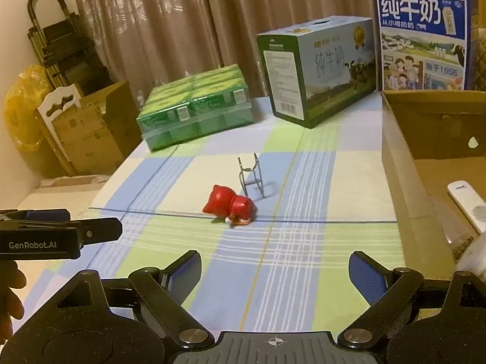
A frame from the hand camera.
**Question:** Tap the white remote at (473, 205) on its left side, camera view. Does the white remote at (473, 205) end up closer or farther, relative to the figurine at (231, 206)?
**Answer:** Farther.

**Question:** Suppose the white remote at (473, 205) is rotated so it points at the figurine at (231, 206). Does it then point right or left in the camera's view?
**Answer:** Left.

